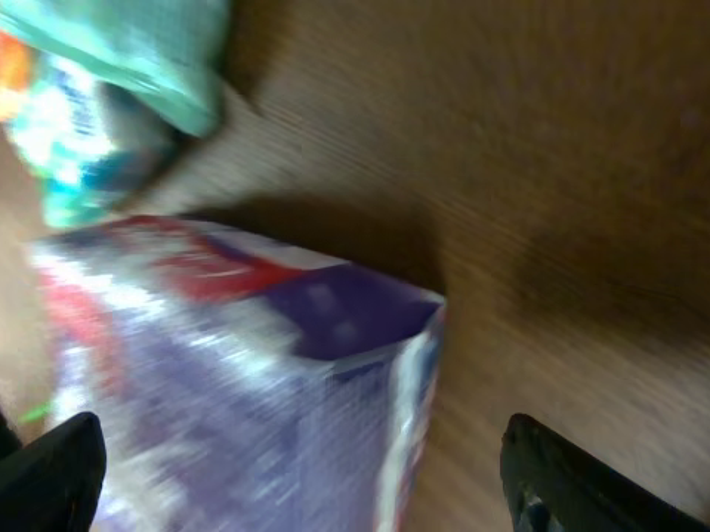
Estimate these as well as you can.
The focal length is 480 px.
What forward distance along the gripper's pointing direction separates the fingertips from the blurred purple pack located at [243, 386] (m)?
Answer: 0.007 m
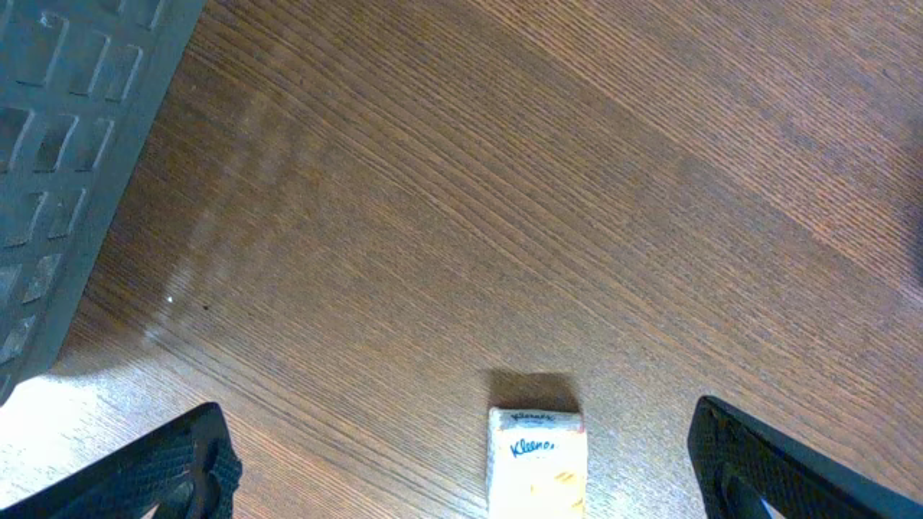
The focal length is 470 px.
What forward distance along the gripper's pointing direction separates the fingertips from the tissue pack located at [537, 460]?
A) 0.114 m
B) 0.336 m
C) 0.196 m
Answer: A
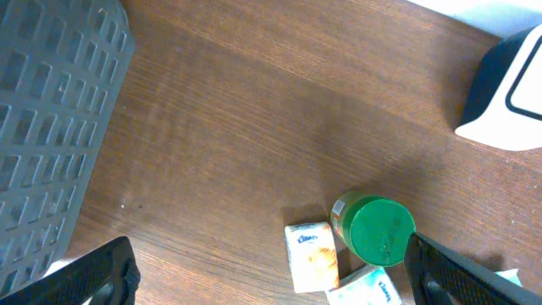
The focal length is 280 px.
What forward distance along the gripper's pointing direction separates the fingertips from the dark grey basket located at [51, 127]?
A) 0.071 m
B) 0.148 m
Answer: B
